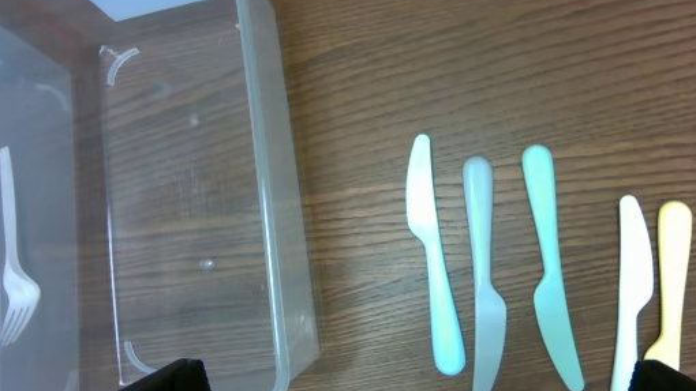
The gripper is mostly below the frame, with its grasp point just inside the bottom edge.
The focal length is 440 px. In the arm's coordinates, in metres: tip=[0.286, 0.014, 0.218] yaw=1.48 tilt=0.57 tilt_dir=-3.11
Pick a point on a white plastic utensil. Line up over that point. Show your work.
White plastic utensil: at (476, 168)
Where the gripper would land: (437, 313)
Offset right in the image ≈ 0.030 m
Offset up in the image ≈ 0.106 m
Image right, in the arm's axes = (cos(yaw), sin(yaw)) = (cos(1.48), sin(1.48)) = (0.091, 0.996)
Image up, in the arm's axes = (-sin(yaw), cos(yaw)) = (-0.996, 0.091)
Move = offset right × image right + offset up × image up = 0.030 × (0.091, 0.996) + 0.106 × (-0.996, 0.091) = (-0.103, 0.040) m
Target = tip + move = (0.286, 0.014) + (-0.103, 0.040) = (0.183, 0.054) m
Distance to move = √((-0.103)² + 0.040²) = 0.110 m
Already lined up (within 0.02 m)? 0.110 ≥ 0.02, so no
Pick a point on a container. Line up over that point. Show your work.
Container: at (134, 115)
Where the gripper would land: (437, 313)
Offset right in the image ≈ -0.254 m
Offset up in the image ≈ 0.162 m
Image right, in the arm's axes = (cos(yaw), sin(yaw)) = (cos(1.48), sin(1.48)) = (0.091, 0.996)
Image up, in the arm's axes = (-sin(yaw), cos(yaw)) = (-0.996, 0.091)
Move = offset right × image right + offset up × image up = -0.254 × (0.091, 0.996) + 0.162 × (-0.996, 0.091) = (-0.184, -0.238) m
Target = tip + move = (0.286, 0.014) + (-0.184, -0.238) = (0.102, -0.224) m
Distance to move = √((-0.184)² + (-0.238)²) = 0.301 m
Already lined up (within 0.02 m)? 0.301 ≥ 0.02, so no
